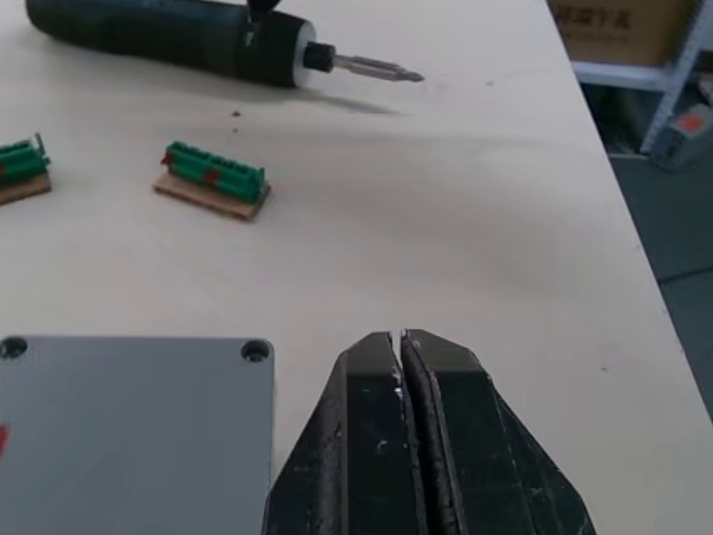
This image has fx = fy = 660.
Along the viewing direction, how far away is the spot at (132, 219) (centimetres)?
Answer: 28.6
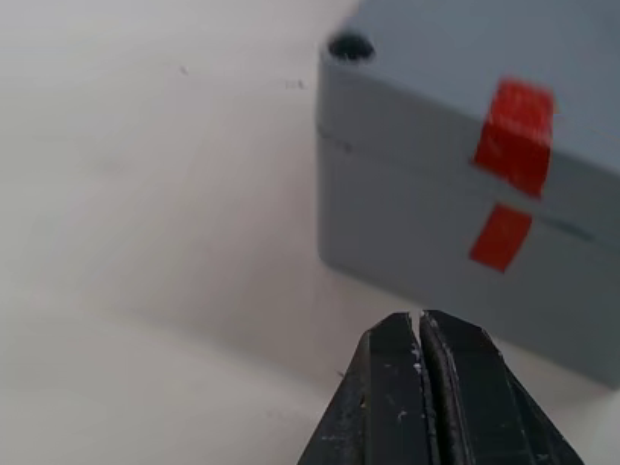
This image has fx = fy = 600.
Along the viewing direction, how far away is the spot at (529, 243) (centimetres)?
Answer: 10.1
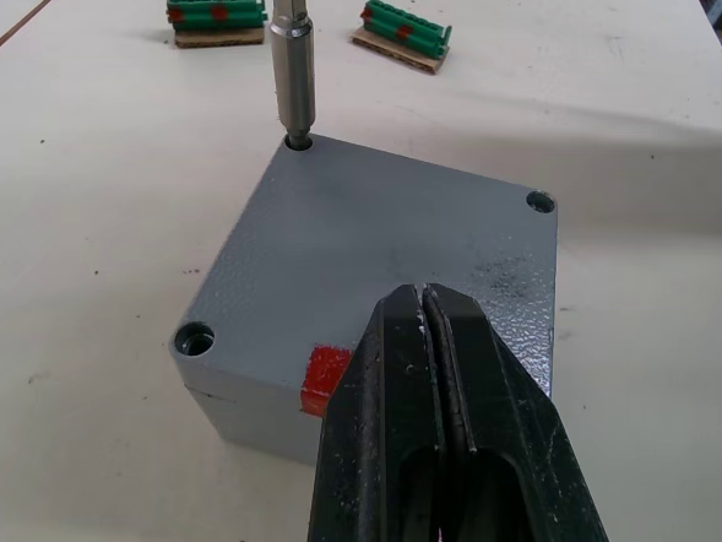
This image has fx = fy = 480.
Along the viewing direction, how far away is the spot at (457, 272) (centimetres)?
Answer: 11.1
